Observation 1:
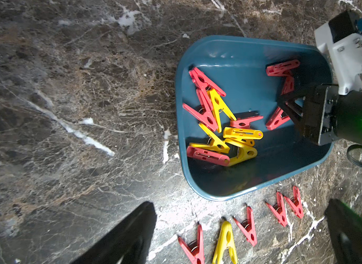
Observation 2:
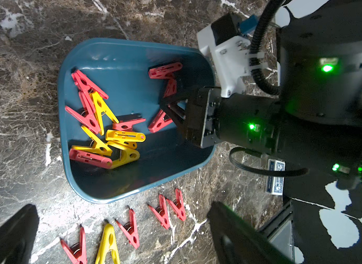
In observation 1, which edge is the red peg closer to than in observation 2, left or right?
right
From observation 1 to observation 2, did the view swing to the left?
no
